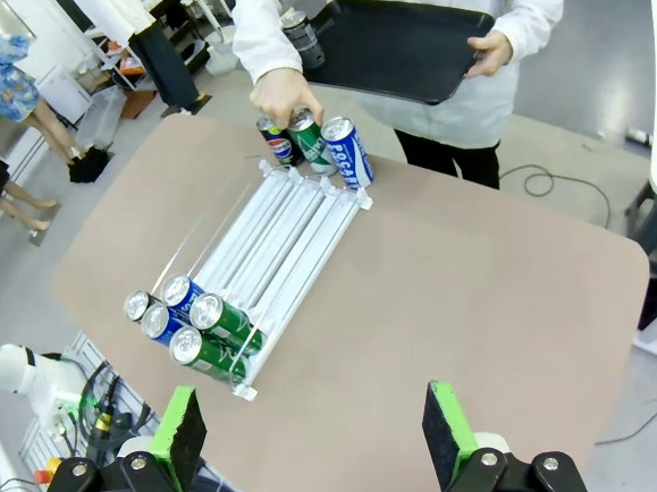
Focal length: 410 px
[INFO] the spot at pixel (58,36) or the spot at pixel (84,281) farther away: the spot at pixel (58,36)
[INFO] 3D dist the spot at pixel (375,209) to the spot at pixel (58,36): 406cm
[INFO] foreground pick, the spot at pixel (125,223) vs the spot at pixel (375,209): the spot at pixel (375,209)
